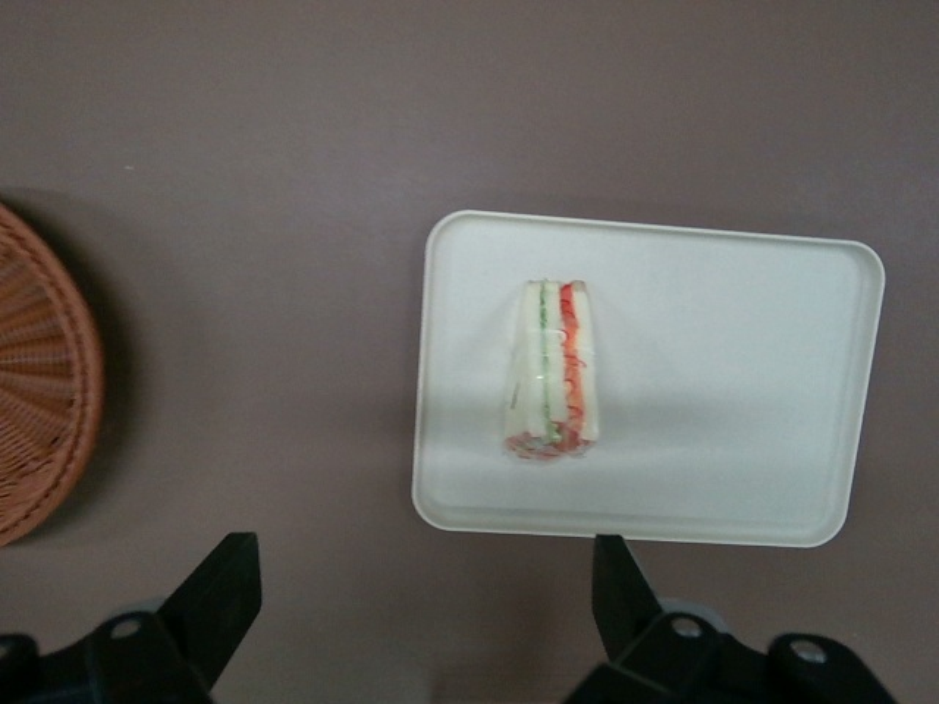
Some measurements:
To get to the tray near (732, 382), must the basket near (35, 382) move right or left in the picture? right
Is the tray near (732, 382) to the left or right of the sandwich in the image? right
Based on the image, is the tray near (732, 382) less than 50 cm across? yes
